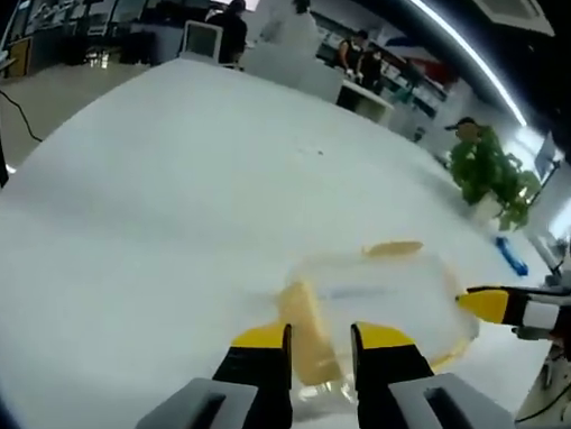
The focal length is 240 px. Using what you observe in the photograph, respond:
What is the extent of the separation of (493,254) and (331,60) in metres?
3.633

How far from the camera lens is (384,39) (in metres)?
2.980

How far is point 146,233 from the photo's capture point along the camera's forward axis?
206 millimetres

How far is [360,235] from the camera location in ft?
1.063

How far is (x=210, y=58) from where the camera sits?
1419 mm

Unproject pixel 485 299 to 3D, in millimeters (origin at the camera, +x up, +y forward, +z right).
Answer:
(-73, 138, 163)

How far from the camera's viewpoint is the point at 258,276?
22.0 centimetres

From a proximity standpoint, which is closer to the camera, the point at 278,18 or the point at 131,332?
the point at 131,332

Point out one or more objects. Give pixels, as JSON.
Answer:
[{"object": "yellow latch", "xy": [310, 330]}]

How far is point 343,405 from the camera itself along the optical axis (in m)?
0.144

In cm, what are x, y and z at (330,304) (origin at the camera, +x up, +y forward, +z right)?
(-8.7, 21.5, 4.1)

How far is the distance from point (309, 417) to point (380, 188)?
44.6cm

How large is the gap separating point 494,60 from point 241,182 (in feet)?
14.534

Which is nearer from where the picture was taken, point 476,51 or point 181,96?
point 181,96

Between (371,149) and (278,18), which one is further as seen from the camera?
(278,18)

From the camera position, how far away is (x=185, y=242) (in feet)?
0.714

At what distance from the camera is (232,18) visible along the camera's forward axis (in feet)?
4.553

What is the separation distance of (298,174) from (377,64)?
138.59 inches
